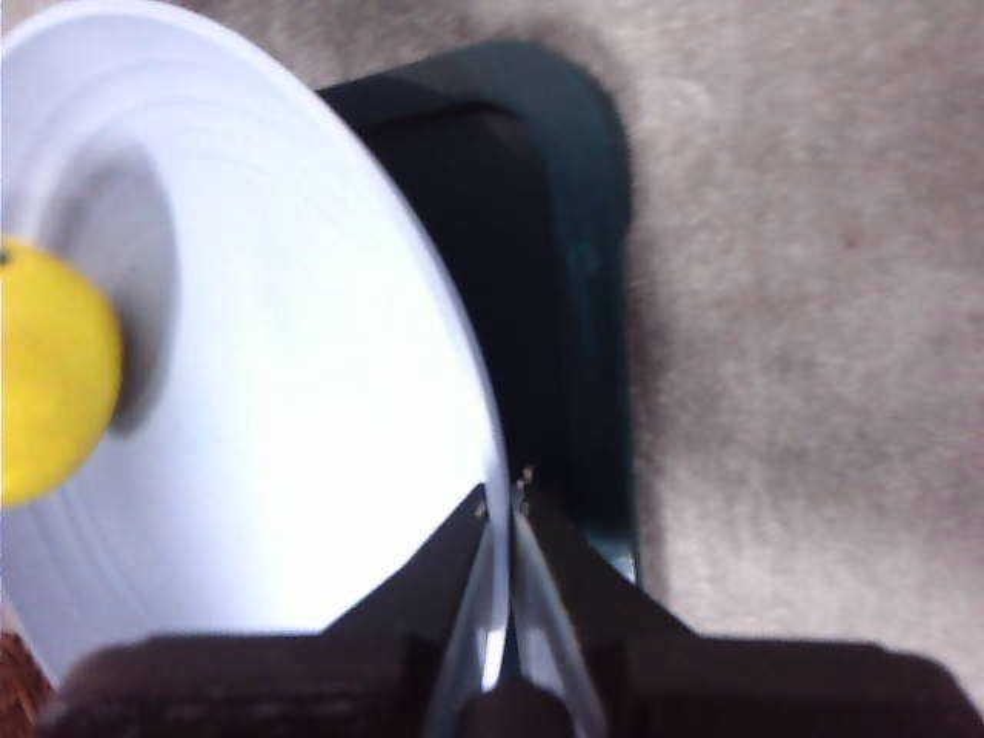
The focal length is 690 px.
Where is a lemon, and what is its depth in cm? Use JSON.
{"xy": [53, 377], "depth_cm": 15.8}
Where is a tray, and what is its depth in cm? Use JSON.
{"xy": [555, 309], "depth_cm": 13.5}
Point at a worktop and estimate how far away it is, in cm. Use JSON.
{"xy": [801, 309], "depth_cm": 11.8}
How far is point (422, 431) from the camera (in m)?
0.15
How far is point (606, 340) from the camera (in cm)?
12.9
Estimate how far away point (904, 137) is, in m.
0.11
